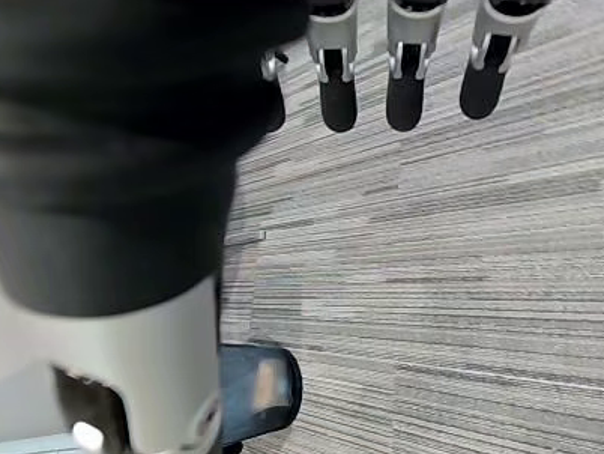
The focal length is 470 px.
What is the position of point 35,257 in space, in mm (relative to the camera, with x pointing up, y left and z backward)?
(-4, 35, -64)

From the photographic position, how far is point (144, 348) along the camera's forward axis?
0.074 metres

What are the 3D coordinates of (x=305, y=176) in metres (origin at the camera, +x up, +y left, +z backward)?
(0.108, -0.009, -1.007)

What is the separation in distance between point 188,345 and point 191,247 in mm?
19

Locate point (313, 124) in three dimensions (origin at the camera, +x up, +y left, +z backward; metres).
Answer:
(0.223, -0.025, -1.016)

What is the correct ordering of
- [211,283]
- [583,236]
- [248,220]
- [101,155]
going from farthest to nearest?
[248,220]
[583,236]
[211,283]
[101,155]

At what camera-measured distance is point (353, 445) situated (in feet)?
2.663

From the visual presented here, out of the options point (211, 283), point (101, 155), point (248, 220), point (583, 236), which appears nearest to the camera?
point (101, 155)

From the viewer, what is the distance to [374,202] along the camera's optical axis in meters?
0.851

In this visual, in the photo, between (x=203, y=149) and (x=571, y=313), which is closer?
(x=203, y=149)

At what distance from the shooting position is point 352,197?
896 millimetres

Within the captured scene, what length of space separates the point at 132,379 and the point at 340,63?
0.379ft

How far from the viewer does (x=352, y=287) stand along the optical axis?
0.864 m

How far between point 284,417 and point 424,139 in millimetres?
594

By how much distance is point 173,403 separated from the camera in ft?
0.269

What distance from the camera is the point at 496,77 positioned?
16.2 centimetres

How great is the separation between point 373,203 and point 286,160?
0.292 meters

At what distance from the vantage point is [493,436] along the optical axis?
0.642 metres

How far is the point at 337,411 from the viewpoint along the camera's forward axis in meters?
0.849

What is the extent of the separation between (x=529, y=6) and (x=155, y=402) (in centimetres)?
11.9

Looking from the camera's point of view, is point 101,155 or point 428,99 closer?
point 101,155

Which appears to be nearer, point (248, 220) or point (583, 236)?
point (583, 236)

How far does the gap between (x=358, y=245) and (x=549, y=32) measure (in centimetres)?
44.4
